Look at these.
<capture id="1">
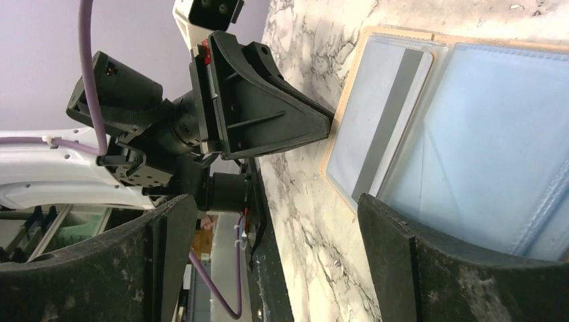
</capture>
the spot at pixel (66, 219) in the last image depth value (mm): 2514
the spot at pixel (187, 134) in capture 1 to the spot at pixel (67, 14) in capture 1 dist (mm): 474
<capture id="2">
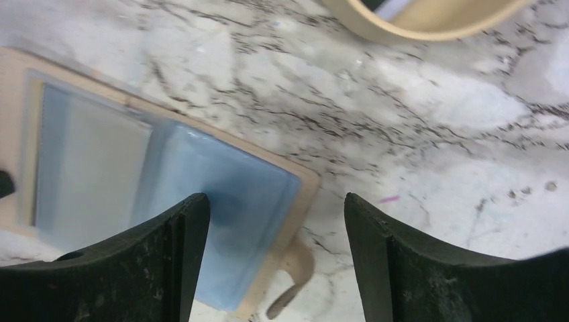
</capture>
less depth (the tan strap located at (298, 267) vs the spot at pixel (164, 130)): spot at pixel (164, 130)
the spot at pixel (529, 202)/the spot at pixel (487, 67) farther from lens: spot at pixel (529, 202)
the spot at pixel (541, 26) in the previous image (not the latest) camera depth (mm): 93
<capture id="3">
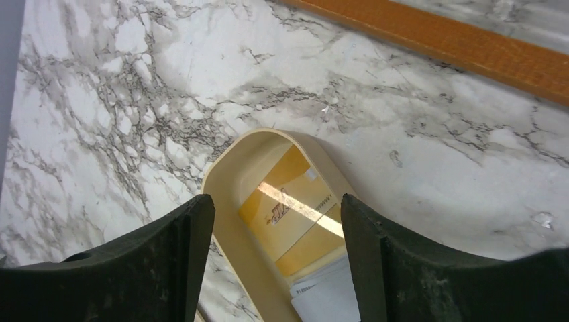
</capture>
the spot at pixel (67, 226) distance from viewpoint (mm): 414
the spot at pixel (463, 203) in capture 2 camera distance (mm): 156
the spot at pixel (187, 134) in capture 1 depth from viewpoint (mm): 274
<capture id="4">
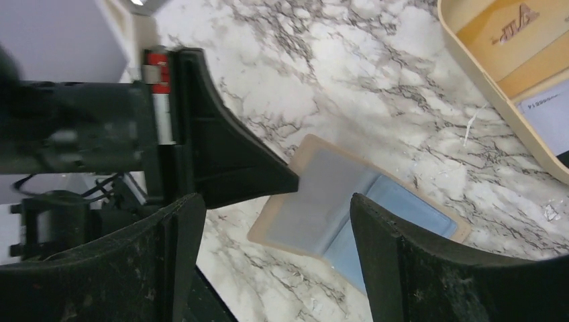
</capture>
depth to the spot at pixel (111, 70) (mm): 568
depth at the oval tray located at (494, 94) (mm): 206
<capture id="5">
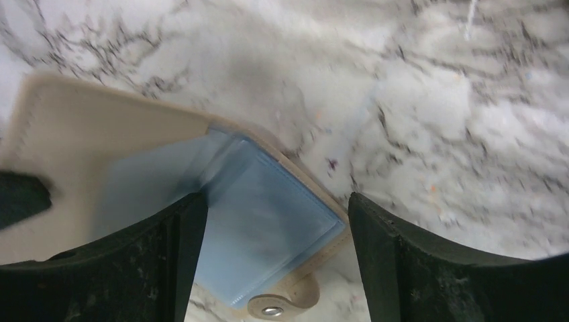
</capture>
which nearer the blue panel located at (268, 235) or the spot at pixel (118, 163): spot at pixel (118, 163)
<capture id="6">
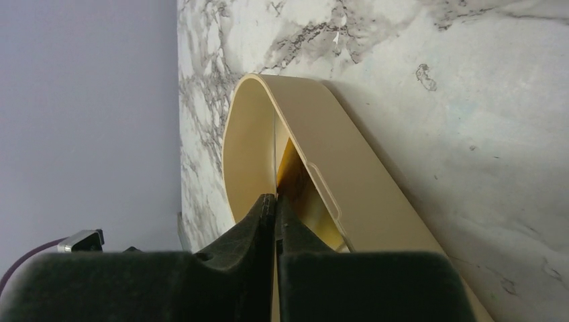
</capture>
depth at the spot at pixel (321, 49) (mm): 168
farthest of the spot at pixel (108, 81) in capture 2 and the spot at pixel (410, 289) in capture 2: spot at pixel (108, 81) in capture 2
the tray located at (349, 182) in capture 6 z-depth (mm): 112
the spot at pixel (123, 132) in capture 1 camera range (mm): 285
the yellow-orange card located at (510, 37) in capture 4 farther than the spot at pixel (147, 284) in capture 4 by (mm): 132
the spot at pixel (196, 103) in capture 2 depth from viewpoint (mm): 143
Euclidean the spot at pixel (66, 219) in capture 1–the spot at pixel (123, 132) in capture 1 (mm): 2889
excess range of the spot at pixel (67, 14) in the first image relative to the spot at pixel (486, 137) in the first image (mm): 426
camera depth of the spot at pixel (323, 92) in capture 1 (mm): 254
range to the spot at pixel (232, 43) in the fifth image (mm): 155
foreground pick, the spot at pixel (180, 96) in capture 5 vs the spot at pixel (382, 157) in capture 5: spot at pixel (382, 157) in capture 5
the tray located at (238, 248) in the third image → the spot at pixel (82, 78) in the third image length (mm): 322
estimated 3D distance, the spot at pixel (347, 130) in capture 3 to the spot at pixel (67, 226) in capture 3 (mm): 428
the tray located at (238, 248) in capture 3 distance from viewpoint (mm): 229
